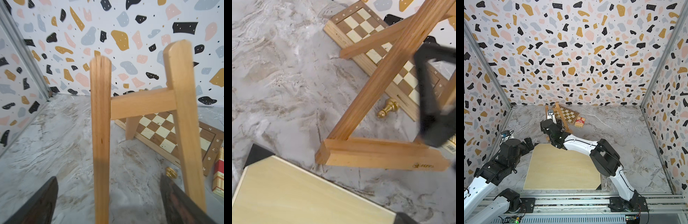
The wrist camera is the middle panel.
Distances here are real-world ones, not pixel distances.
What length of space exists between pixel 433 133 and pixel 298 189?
19.5cm

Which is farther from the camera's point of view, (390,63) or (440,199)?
(440,199)

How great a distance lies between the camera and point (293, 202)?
301mm

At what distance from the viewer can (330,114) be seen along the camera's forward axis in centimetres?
39.4

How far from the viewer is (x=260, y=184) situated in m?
0.286

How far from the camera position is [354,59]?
1.533 ft

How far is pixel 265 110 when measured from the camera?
1.095 ft

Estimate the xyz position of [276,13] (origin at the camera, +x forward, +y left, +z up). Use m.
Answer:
(0.429, 0.128, 0.179)

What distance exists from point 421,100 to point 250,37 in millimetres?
296

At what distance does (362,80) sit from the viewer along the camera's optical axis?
464mm

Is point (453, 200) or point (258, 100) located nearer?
point (258, 100)

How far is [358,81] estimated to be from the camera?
45.7 centimetres

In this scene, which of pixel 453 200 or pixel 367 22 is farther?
pixel 367 22

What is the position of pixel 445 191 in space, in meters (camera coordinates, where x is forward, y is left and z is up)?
(0.449, -0.152, -0.116)

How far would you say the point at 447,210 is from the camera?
43.3cm

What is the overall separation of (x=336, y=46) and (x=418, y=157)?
23.2 cm

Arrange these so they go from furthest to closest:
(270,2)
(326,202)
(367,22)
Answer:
(367,22), (270,2), (326,202)

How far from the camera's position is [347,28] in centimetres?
46.1

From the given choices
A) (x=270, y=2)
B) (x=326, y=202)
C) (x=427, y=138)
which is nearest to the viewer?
(x=427, y=138)

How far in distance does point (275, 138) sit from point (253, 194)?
7.7cm

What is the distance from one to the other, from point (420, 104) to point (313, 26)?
1.085 feet

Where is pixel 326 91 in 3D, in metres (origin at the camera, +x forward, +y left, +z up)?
(0.409, 0.032, 0.033)

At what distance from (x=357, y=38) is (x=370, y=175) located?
23.1cm
